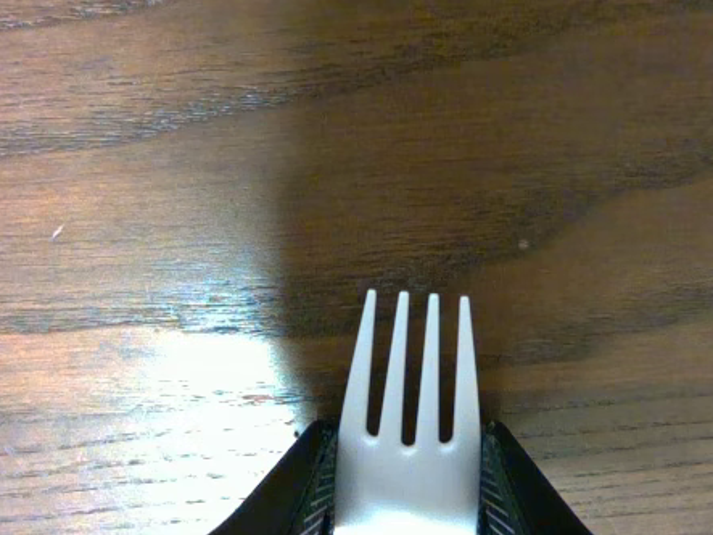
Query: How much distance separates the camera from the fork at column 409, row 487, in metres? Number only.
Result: 0.088
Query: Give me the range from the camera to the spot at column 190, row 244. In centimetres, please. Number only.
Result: 9.1
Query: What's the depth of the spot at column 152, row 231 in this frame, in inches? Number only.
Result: 3.6
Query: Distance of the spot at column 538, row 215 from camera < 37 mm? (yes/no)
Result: no
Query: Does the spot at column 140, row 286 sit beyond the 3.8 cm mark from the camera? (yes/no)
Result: yes
